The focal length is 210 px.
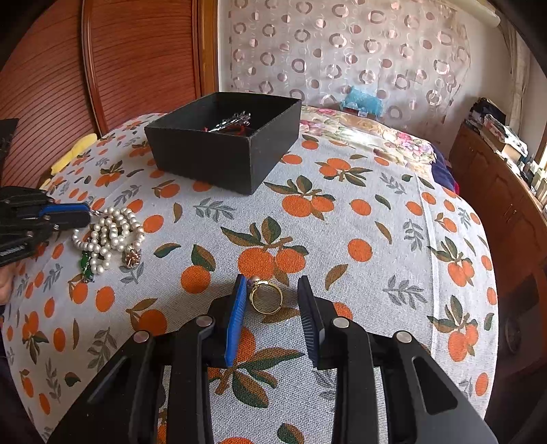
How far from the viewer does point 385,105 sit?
1.46 meters

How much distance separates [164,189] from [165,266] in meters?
0.09

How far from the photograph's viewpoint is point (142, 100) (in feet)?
2.49

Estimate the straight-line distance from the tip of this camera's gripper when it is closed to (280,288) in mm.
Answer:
4

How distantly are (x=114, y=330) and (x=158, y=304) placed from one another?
0.136 ft

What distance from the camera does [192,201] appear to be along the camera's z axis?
0.18 meters

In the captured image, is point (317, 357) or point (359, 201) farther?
point (359, 201)

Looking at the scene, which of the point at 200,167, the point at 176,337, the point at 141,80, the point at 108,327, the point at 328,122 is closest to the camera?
the point at 176,337

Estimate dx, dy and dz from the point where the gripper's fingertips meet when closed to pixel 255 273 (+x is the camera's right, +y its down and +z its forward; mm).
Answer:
(-13, -8, 7)

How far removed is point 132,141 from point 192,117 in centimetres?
14.5

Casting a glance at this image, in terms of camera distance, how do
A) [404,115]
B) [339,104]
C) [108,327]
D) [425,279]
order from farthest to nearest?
[339,104] → [404,115] → [425,279] → [108,327]

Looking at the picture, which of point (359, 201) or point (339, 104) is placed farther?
point (339, 104)

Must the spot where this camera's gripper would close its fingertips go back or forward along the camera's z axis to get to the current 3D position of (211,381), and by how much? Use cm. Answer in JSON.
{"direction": "back", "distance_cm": 3.9}

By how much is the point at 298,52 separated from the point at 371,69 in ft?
2.21

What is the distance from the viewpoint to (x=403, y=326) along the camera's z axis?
0.358 ft

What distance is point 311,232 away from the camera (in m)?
0.16

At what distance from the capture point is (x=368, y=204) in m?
0.18

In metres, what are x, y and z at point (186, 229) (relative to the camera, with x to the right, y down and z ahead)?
(-0.068, -0.001, 0.157)

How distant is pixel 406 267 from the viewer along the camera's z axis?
139 mm

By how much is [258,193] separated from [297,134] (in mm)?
114

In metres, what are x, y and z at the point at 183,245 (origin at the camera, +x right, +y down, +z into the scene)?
(-0.067, 0.011, 0.148)

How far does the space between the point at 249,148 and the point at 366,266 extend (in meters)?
0.12

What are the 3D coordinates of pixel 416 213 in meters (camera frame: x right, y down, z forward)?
(0.145, -0.017, 0.177)

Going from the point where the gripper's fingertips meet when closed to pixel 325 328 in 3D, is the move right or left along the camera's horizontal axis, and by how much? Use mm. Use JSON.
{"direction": "right", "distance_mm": 20}

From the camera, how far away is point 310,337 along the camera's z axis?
8.1 cm

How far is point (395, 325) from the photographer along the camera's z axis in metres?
0.11

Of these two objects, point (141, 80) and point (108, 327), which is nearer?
point (108, 327)
